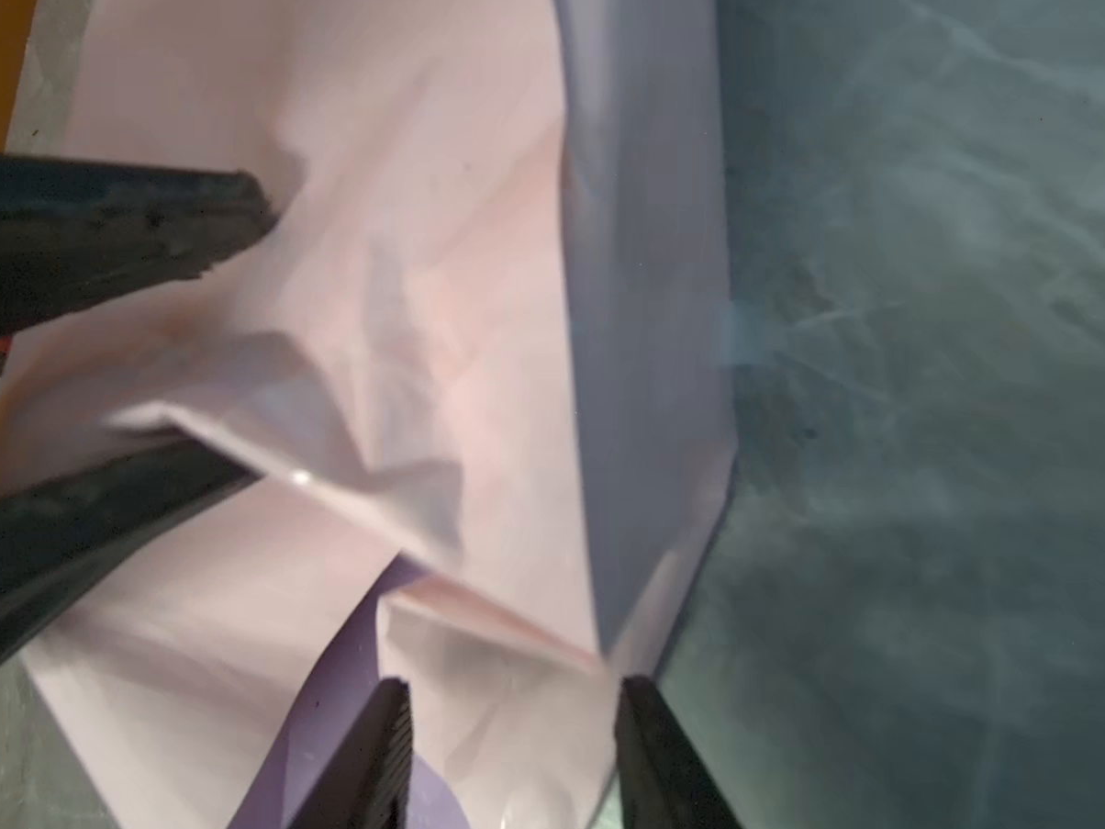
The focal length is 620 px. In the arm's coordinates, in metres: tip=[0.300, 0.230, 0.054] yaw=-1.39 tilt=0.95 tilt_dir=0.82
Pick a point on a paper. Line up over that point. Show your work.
Paper: pixel (487, 738)
Going straight down, the gripper lands at: (633, 660)
Error right in the image ≈ -0.036 m
Error up in the image ≈ -0.018 m
Image right, in the arm's axes = (cos(yaw), sin(yaw)) = (cos(-1.39), sin(-1.39)) = (0.180, -0.984)
Image up, in the arm's axes = (-sin(yaw), cos(yaw)) = (0.984, 0.180)
Move = error right × image right + error up × image up = -0.036 × (0.180, -0.984) + (-0.018) × (0.984, 0.180) = (-0.024, 0.032) m
Target = tip + move = (0.300, 0.230) + (-0.024, 0.032) = (0.276, 0.262) m
Distance to move = √((-0.024)² + 0.032²) = 0.040 m
Lined up before moving (within 0.02 m)? 0.040 ≥ 0.02, so no
